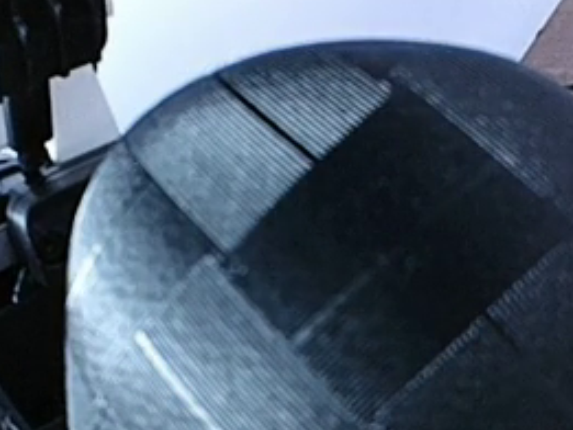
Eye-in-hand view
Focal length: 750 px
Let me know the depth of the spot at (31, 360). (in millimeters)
160 mm
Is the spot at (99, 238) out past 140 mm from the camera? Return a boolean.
false
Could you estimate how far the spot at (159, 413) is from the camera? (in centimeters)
6.3 cm
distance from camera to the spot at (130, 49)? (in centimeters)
64.3 cm
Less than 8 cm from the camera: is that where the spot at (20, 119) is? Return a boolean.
false
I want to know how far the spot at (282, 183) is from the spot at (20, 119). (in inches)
4.4 in
